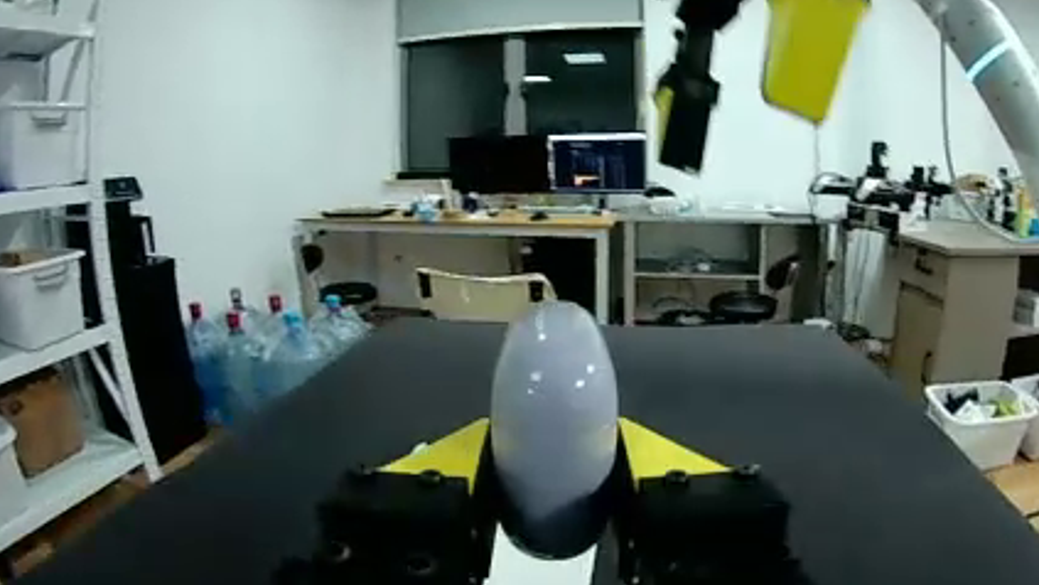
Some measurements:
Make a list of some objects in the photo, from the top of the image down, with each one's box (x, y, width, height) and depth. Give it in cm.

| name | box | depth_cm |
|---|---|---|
| computer monitor | [550, 133, 96, 61] | 266.6 |
| computer monitor | [449, 135, 101, 59] | 274.3 |
| wooden desk | [297, 211, 320, 113] | 222.6 |
| wooden chair | [415, 268, 140, 54] | 162.8 |
| water bottle | [187, 302, 39, 123] | 155.4 |

